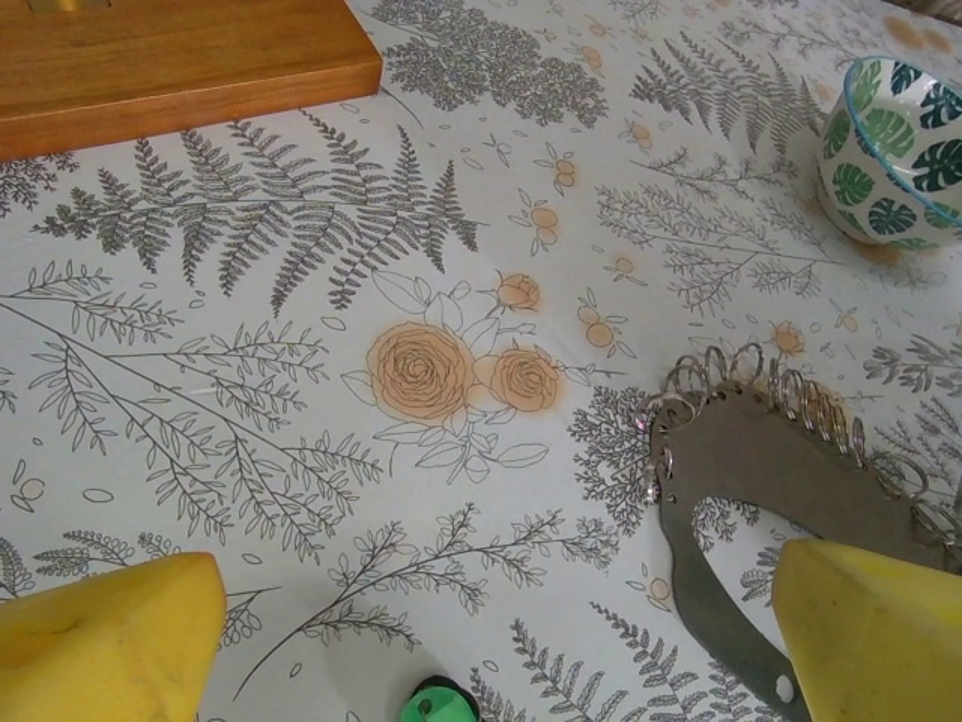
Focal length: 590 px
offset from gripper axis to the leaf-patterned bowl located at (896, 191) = Right by 19cm, up by 2cm
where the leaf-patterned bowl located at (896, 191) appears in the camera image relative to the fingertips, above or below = Above
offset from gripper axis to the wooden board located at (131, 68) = Left by 13cm, up by 8cm
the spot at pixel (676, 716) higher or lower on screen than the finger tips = Lower
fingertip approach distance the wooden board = 17cm
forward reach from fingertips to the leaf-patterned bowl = 22cm
